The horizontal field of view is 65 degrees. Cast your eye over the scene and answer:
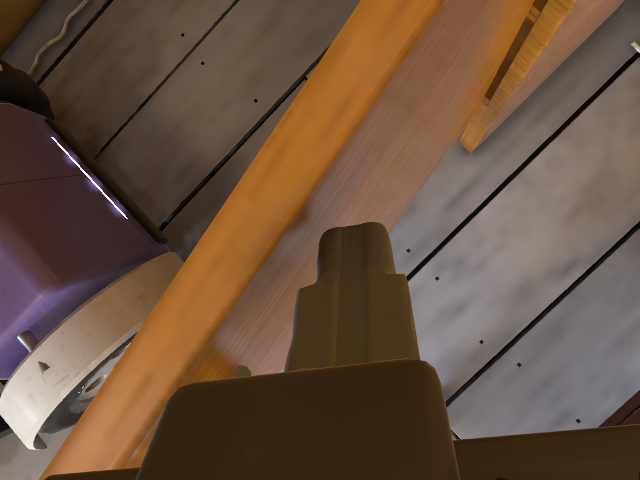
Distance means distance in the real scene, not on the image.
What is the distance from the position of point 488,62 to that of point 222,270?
0.896 feet

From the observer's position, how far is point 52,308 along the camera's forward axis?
0.63m

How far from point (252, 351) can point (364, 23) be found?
5.24 inches

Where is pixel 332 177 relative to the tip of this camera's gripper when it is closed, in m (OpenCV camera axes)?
(-0.009, -0.023, -0.027)

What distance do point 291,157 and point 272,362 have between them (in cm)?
21.5

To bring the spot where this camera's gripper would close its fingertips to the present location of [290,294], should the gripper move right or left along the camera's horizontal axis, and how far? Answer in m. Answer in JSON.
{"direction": "left", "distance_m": 0.024}

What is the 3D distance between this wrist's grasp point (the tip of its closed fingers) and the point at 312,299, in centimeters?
4.0

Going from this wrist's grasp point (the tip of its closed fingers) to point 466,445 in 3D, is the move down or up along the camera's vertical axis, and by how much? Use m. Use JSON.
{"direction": "down", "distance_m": 0.021}

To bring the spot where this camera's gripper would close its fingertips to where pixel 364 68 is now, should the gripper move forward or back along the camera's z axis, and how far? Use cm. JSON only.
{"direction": "back", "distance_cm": 4.0}

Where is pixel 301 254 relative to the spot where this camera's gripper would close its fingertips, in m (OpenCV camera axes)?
(-0.019, -0.002, 0.004)

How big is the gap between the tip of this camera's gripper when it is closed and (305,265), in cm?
3.1

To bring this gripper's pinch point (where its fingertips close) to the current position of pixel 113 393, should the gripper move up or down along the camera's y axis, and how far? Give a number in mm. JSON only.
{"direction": "down", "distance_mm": 32}

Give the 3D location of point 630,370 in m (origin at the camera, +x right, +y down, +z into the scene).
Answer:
(0.514, 0.216, 0.830)

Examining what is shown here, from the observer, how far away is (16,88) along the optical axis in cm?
82.3

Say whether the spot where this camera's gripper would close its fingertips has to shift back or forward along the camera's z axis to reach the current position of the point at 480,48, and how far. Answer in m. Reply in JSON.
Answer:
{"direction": "forward", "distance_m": 0.081}

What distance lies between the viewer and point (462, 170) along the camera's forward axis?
0.88 m

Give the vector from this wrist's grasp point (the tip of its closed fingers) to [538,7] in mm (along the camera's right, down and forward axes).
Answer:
(157, -187, 230)

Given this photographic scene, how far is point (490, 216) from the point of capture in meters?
0.87

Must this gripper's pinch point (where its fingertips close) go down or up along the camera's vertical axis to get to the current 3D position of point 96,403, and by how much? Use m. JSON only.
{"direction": "down", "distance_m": 0.034}

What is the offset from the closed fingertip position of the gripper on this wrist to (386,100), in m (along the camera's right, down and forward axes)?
(0.005, -0.043, -0.028)
